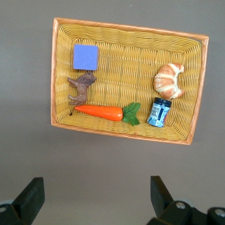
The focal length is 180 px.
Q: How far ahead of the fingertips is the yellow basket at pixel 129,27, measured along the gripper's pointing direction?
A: Approx. 309mm
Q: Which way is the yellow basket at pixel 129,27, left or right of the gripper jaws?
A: Right
